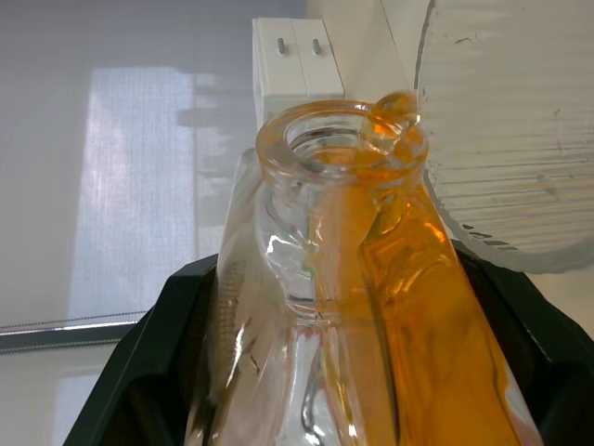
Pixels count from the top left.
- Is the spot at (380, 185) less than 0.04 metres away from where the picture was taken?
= no
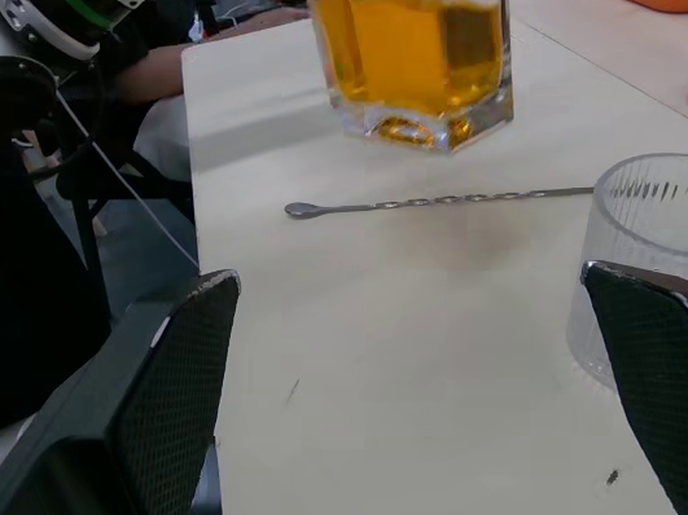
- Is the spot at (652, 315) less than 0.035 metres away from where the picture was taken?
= no
